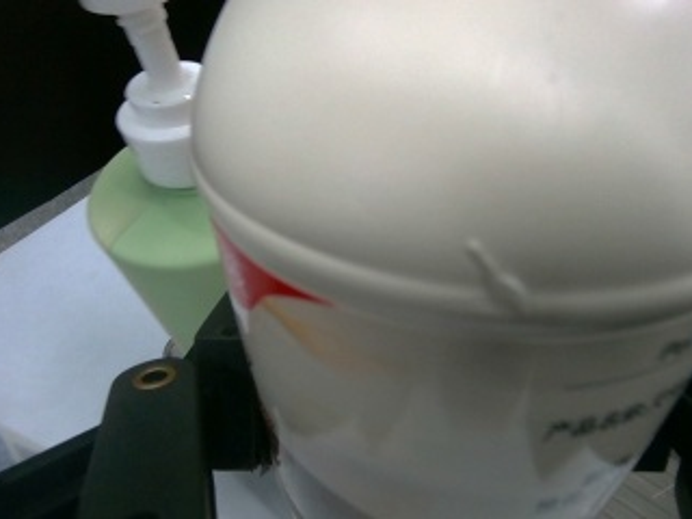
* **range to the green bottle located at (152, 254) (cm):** 14.3
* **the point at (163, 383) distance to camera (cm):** 7.0
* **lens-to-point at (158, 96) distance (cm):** 13.5
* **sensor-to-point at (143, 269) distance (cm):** 14.5
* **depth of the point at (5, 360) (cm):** 34.7
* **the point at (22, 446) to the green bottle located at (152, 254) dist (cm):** 24.7
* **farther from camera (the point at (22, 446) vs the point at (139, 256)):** point at (22, 446)
